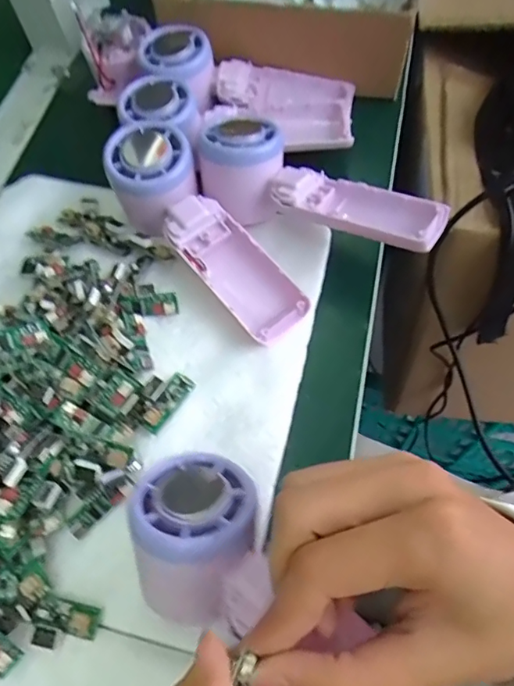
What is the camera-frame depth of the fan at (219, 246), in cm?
34.4
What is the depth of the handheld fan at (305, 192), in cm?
33.7
